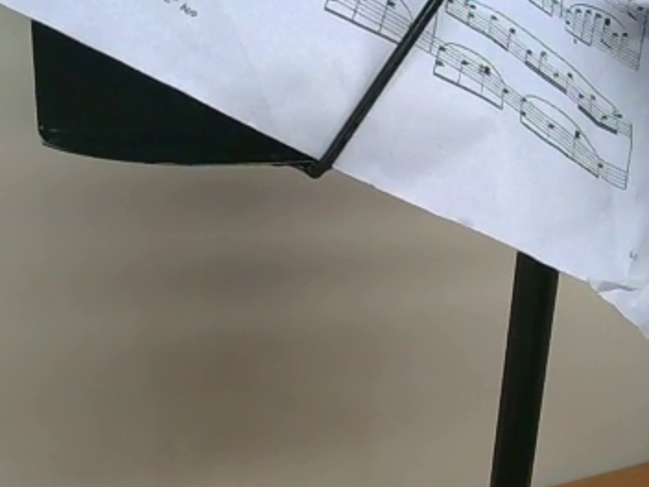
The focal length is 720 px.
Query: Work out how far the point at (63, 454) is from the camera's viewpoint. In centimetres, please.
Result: 61.1 centimetres
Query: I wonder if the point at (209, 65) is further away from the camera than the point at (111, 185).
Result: no
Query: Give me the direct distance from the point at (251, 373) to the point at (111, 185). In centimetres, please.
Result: 21.3 centimetres
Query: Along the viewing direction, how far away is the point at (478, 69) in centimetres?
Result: 19.2 centimetres
